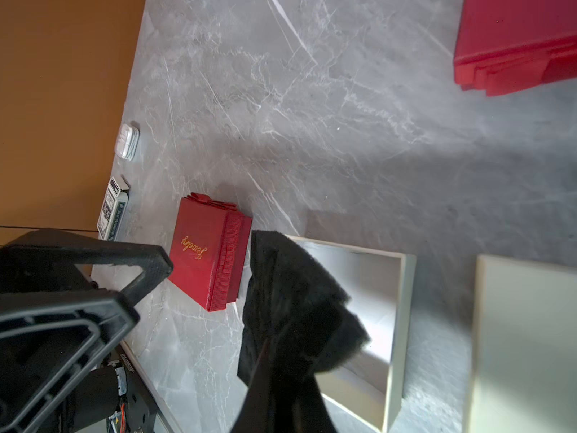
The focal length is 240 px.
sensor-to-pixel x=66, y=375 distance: 4 in
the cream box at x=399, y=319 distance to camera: 5 in
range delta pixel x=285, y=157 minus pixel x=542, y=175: 4 in
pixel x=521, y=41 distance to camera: 4 in
